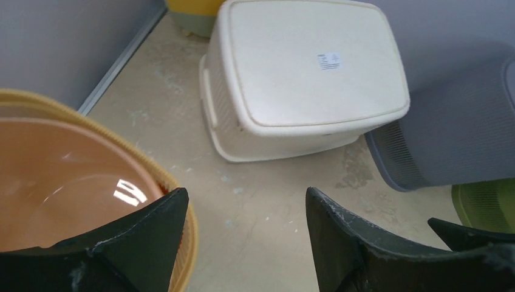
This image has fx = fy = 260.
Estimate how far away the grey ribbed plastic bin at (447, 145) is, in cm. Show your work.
True size ≈ 21.7 cm
Edge pixels: (438, 83), (450, 183)
Size in pixels = √((450 − 438)² + (183 − 83)²) = 101 px
Distance from the camera = focal length × true size / size in pixels = 260 × 21.7 / 101 = 55.9 cm
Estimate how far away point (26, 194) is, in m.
0.388
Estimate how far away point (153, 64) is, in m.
0.549
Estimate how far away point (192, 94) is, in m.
0.560
